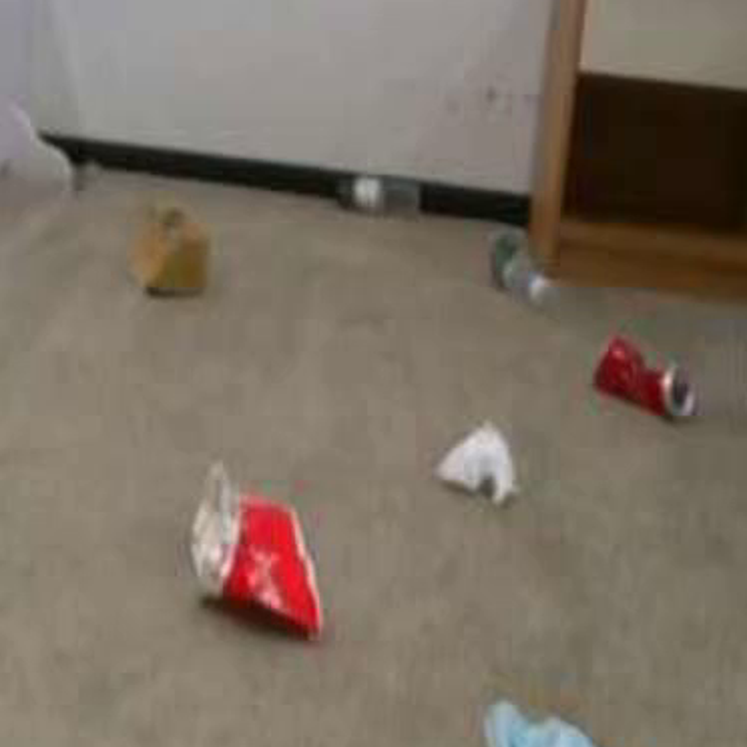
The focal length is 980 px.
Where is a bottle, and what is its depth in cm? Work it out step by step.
Position in the image: (515, 274)
Opposite edges: (495, 233), (537, 306)
Apparent size = √((537 − 495)² + (306 − 233)²) = 84 px
Actual size ≈ 14.0 cm
Distance from the camera = focal length × actual size ÷ apparent size = 980 × 14.0 ÷ 84 = 163.3 cm
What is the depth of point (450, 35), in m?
1.949
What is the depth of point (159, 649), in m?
0.782
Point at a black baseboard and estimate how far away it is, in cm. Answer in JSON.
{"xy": [448, 199], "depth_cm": 201.2}
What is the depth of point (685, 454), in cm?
115.8
